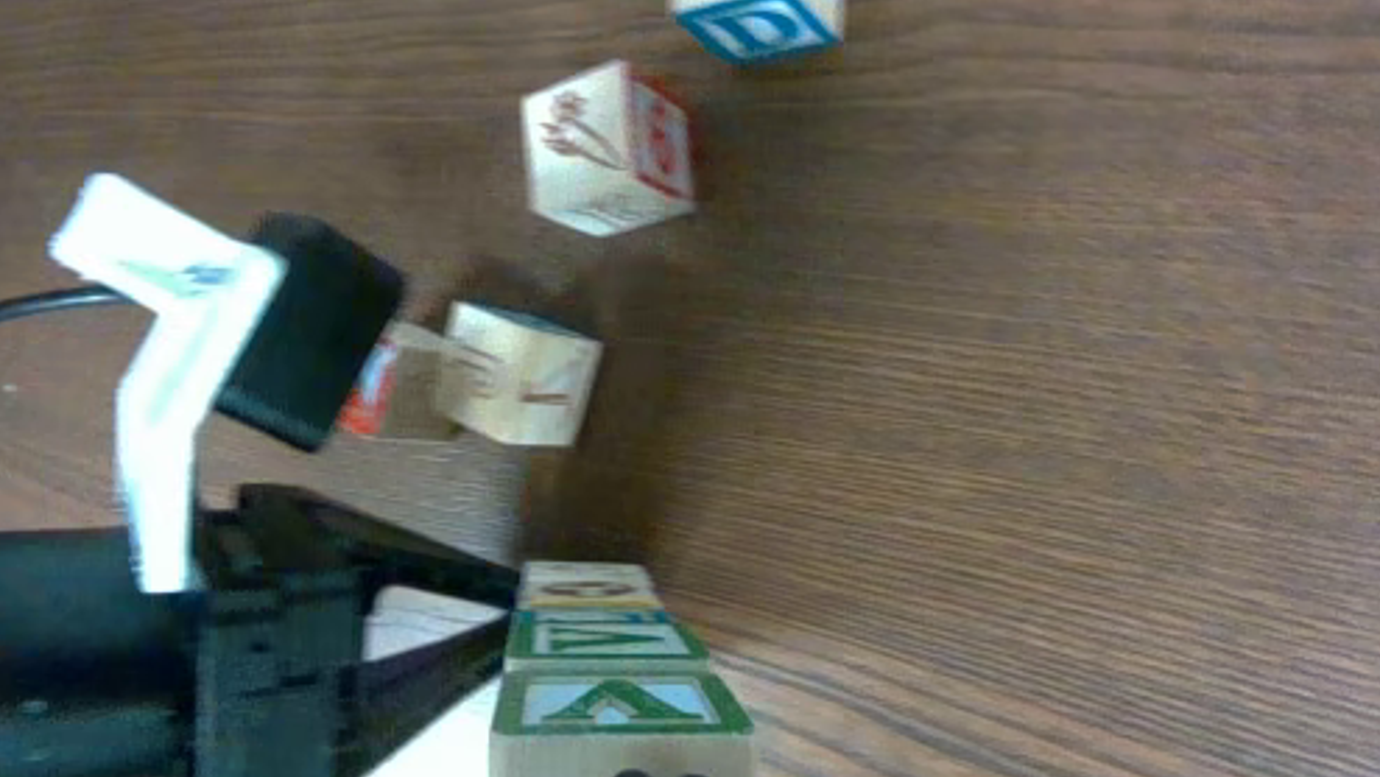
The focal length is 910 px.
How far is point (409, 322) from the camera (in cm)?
29.5
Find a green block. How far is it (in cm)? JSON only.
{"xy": [613, 711], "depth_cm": 10.9}
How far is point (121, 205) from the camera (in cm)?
18.5
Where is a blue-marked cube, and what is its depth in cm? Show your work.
Location: (755, 26)
Opposite edges: (685, 25), (842, 25)
Size in the image = 842 - 685 = 157 px
Real size ~ 3.6 cm
Distance from the camera = focal length * real size / size in the image = 910 * 3.6 / 157 = 20.9 cm
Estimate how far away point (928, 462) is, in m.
0.205
